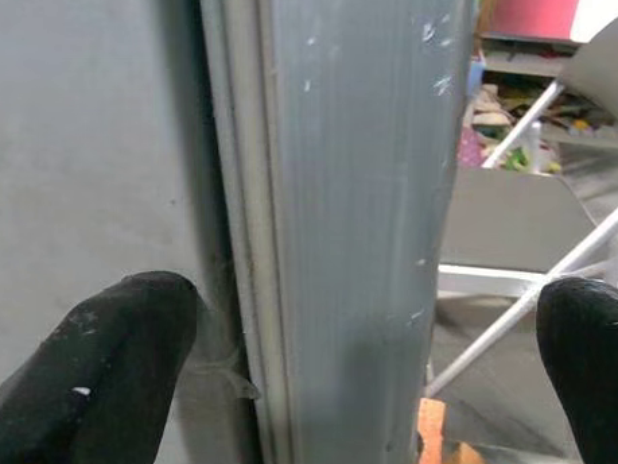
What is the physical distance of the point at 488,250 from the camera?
81.0 centimetres

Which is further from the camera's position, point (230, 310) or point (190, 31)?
point (230, 310)

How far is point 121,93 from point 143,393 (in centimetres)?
4.6

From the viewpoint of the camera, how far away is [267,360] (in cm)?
11.0

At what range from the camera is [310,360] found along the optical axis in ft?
0.354

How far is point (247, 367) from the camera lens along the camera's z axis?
12.1 centimetres

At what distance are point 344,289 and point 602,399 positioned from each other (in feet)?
0.148

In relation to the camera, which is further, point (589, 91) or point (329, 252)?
point (589, 91)

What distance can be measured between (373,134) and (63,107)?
0.161 ft

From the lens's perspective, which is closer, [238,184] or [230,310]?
[238,184]

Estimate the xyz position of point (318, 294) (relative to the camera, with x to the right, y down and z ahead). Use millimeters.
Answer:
(2, 11, 98)

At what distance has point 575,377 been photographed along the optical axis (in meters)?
0.088

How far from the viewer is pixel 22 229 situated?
0.102 m

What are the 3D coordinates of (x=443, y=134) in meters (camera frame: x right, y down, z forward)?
(0.022, -0.016, 0.088)

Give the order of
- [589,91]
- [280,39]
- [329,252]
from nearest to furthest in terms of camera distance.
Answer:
[280,39] → [329,252] → [589,91]

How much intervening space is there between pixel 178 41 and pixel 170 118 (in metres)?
0.012

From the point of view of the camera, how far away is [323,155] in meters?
0.082

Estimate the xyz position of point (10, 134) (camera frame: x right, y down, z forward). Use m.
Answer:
(-0.049, -0.016, 0.093)

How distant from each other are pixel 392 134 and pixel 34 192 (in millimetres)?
63

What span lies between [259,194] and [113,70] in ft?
0.093

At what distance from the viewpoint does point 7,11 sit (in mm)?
83

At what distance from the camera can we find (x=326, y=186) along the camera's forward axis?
0.282 feet

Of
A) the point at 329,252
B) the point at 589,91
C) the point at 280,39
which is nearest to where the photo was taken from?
the point at 280,39
